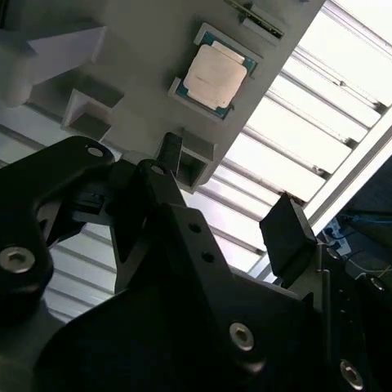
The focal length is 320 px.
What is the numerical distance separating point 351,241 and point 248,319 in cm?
143.4

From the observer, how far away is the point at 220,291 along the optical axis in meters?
0.069

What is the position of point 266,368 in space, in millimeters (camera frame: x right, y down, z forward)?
(14, 34, 62)

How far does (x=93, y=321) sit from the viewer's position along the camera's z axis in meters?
0.062

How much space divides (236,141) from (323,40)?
114 mm

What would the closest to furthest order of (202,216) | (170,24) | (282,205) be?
(202,216) → (282,205) → (170,24)

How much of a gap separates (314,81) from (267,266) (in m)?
0.220

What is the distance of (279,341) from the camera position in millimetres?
73

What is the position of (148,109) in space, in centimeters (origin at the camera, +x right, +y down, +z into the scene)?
(-4.3, -7.9, 29.5)

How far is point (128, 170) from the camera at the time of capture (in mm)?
114

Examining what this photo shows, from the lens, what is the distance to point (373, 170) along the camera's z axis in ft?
1.043

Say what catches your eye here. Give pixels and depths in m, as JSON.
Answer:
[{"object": "plate", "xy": [145, 40], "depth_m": 0.266}, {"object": "cpu", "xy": [216, 75], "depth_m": 0.263}]

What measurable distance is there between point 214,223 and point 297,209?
0.748 feet

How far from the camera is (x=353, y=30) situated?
0.851 ft

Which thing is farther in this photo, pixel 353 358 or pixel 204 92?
pixel 204 92

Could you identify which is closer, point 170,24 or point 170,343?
point 170,343

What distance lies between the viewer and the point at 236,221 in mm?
362

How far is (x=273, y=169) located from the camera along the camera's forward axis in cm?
32.6
